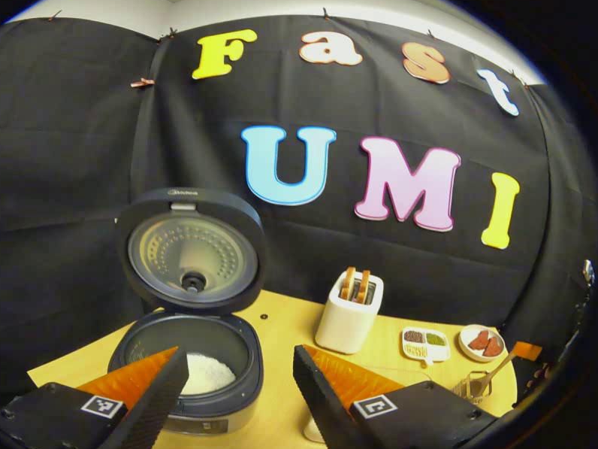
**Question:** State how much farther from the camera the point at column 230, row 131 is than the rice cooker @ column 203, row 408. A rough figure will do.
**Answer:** 24 inches

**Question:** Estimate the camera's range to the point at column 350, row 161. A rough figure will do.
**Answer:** 29 inches

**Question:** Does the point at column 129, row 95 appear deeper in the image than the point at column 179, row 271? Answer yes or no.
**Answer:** yes

